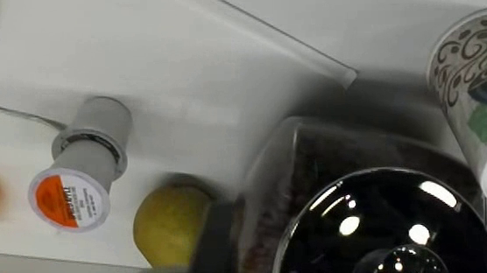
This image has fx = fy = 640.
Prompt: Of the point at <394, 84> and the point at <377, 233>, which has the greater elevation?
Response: The point at <377, 233>.

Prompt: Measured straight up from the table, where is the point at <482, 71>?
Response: 5.0 centimeters.

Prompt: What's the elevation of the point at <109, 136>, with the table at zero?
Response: 4.4 centimeters.

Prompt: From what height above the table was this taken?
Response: 38.5 centimeters.

